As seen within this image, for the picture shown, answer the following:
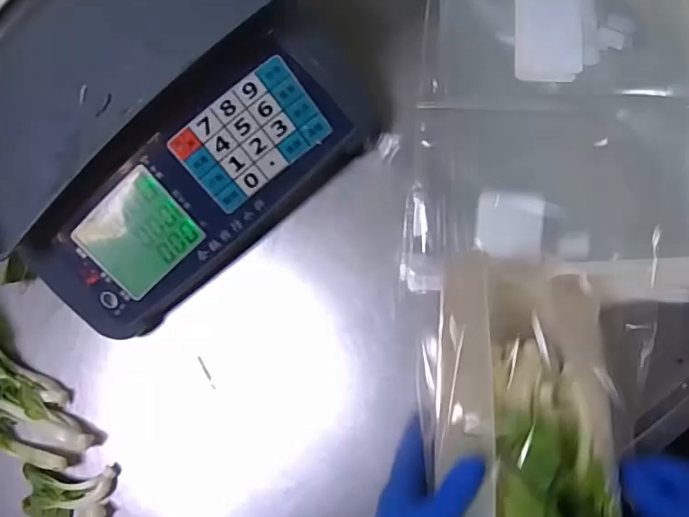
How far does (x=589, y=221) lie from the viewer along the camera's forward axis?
1.421ft

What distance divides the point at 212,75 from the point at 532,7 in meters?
0.29

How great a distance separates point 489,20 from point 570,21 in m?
0.08

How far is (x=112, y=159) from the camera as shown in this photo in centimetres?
41.3

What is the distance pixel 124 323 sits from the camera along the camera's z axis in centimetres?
47.6

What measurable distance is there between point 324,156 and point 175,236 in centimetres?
14.2

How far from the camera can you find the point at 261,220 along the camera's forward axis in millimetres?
473

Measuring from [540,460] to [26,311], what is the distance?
0.54 metres

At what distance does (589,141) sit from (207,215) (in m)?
0.33

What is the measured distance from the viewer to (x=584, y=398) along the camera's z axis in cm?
34.9

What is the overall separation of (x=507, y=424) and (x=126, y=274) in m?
0.33

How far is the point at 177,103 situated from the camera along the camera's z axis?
40.7 cm

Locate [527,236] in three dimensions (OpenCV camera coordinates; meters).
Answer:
(0.151, -0.019, 0.441)

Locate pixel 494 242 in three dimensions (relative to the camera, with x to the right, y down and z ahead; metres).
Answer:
(0.124, -0.014, 0.448)

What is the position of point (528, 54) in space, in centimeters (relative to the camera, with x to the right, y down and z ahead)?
(16.0, -19.1, 46.4)

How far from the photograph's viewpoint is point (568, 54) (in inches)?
17.85

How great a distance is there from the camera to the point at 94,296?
455 mm

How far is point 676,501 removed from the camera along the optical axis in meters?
0.29
